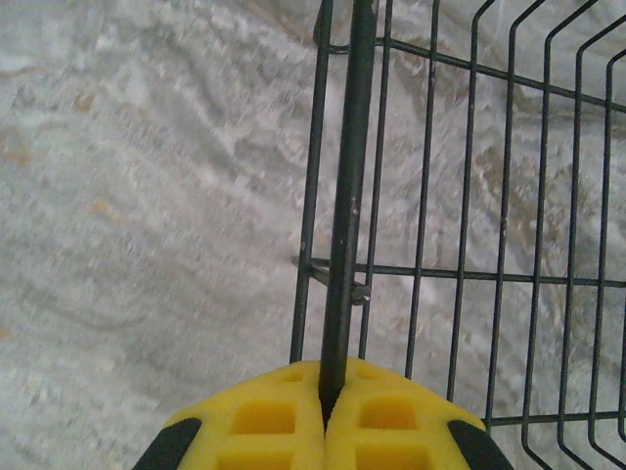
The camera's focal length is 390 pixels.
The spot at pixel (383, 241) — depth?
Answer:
8.2in
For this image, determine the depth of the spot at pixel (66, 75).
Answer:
6.3in
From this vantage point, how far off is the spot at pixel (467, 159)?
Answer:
8.7in
